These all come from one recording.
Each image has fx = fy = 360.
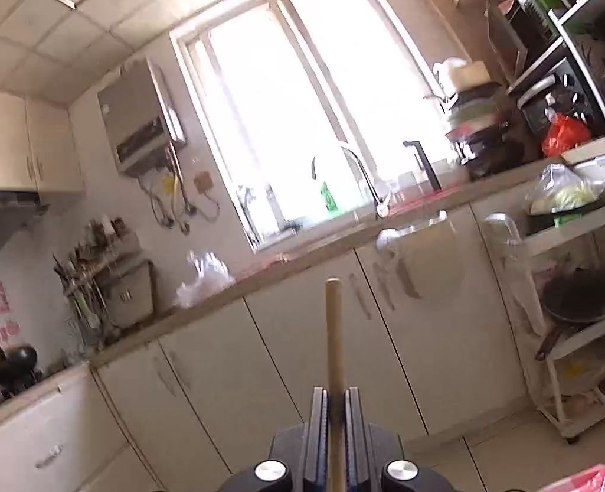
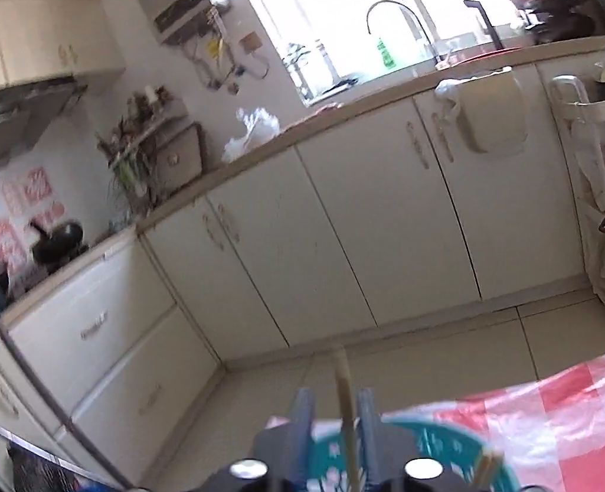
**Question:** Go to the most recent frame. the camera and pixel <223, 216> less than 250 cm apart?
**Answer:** Yes

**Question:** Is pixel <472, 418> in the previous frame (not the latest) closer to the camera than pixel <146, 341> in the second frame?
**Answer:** Yes

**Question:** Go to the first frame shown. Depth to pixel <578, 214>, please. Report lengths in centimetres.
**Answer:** About 71 cm

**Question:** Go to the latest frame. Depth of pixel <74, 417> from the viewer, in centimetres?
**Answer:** About 87 cm

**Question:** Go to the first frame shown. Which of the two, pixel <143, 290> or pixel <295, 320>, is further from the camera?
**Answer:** Pixel <143, 290>

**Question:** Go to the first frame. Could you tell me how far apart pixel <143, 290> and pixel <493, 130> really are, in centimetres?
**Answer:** About 171 cm

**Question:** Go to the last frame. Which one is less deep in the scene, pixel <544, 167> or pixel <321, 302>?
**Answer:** Pixel <544, 167>

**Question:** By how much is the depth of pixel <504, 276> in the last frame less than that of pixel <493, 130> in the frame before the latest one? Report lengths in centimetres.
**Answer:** 20 cm

